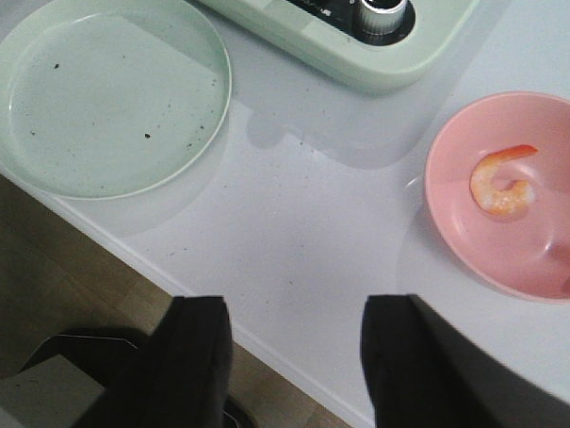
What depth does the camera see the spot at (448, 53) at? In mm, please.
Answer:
about 378 mm
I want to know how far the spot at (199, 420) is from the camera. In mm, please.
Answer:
about 74 mm
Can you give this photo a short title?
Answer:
Tabletop with dishes and gripper
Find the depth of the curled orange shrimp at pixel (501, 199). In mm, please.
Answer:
about 327 mm
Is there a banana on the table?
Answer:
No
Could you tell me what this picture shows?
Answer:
Two dark gripper fingers reach over a white table holding a pale green plate, a pink bowl with a shrimp in it, and part of a light green object with a silver knob.
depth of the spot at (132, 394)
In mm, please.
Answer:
about 79 mm
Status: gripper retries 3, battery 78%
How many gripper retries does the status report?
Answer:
3
